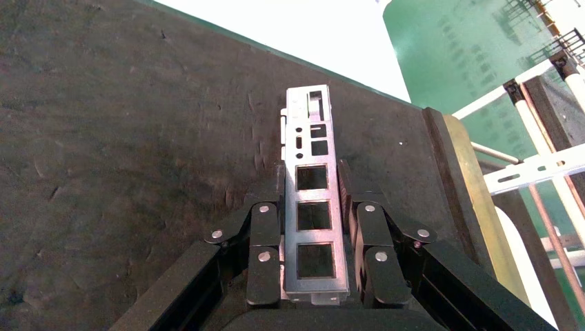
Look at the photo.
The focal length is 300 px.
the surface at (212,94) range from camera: 19.5 centimeters.
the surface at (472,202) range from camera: 29.6 centimeters.
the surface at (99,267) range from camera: 13.2 centimeters.
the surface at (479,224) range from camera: 28.7 centimeters.
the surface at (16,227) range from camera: 12.2 centimeters.
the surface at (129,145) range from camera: 15.6 centimeters.
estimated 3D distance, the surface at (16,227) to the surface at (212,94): 12.0 centimeters.
